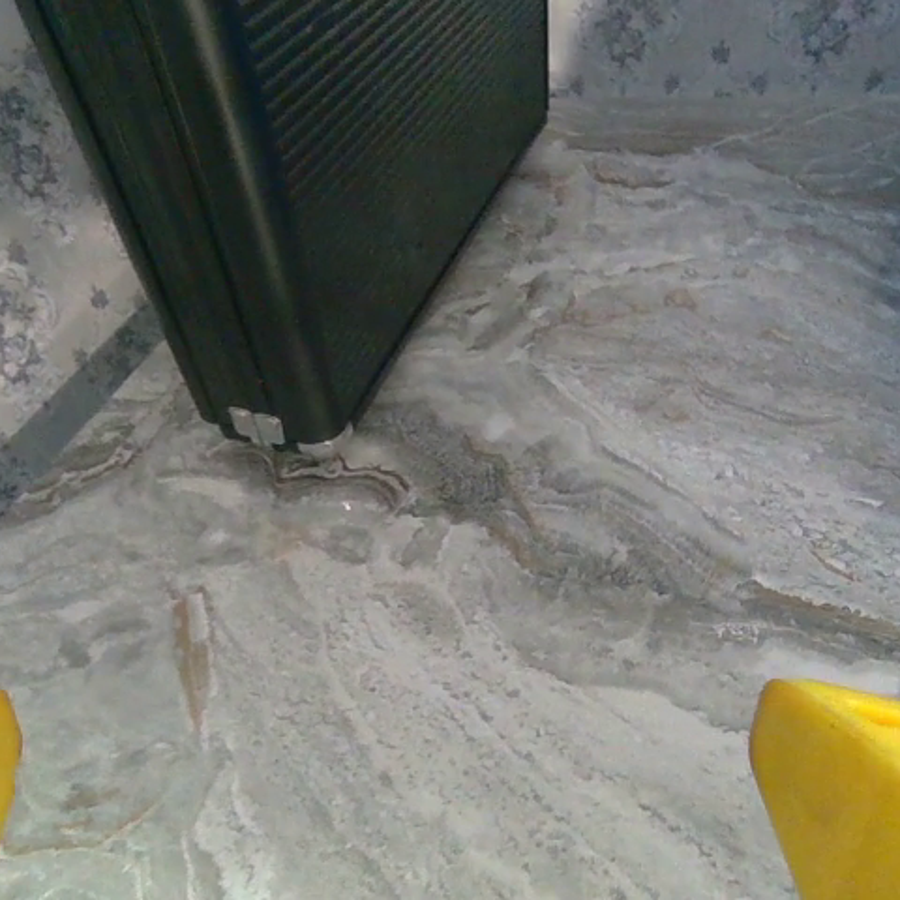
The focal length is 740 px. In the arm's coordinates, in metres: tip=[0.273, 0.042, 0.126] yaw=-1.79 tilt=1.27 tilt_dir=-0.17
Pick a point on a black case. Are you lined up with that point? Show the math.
Black case: at (323, 186)
Where the gripper would land if lowered vertically: below the picture
Offset right in the picture: about -0.019 m
Offset up in the picture: about 0.182 m
Picture right, in the arm's axes = (cos(yaw), sin(yaw)) = (cos(-1.79), sin(-1.79)) = (-0.217, -0.976)
Picture up, in the arm's axes = (-sin(yaw), cos(yaw)) = (0.976, -0.217)
Move = offset right * picture right + offset up * picture up = -0.019 * (-0.217, -0.976) + 0.182 * (0.976, -0.217) = (0.182, -0.021) m
Target = tip + move = (0.273, 0.042) + (0.182, -0.021) = (0.455, 0.021) m
Length of the move = sqrt(0.182^2 + (-0.021)^2) = 0.183 m
Lined up (within 0.02 m)? 0.183 >= 0.02, so no
